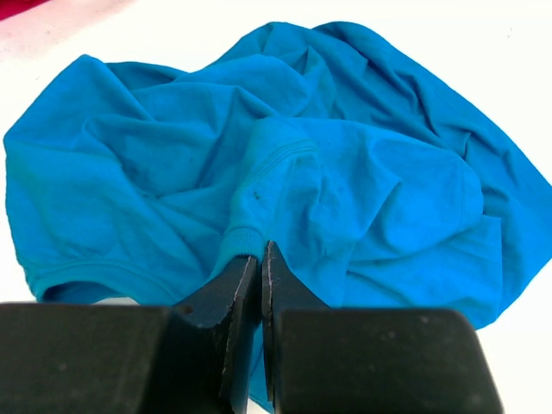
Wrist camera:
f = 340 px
1. Along the viewing direction, how far away is pixel [454, 26], in cm?
33.5 centimeters.
2. Which is nearer to us in this shot, pixel [504, 103] or pixel [316, 86]?
Pixel [316, 86].
3. how far away is pixel [521, 145] from the camera in this shot
[cm]
31.9 centimeters.
4. Quick one: depth of pixel [524, 235], in cm?
27.6 centimeters.
